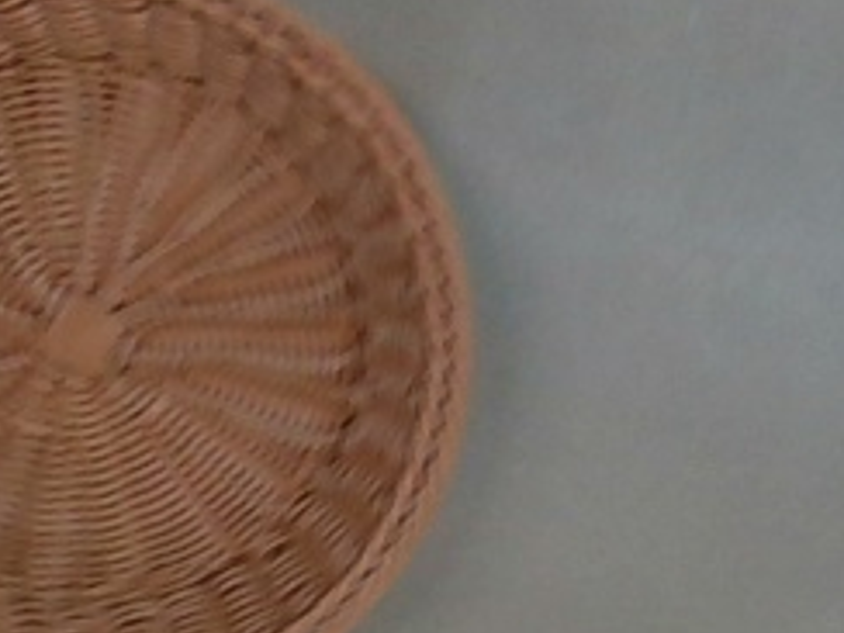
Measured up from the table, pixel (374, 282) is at 2.5 cm.
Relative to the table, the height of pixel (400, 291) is 3.6 cm.
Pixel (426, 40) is 0.0 cm above the table.
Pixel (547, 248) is 0.0 cm above the table.
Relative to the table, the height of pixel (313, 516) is 2.3 cm.
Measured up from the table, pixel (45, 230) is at 1.5 cm.
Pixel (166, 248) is 1.5 cm above the table.
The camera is 53.9 cm above the table.
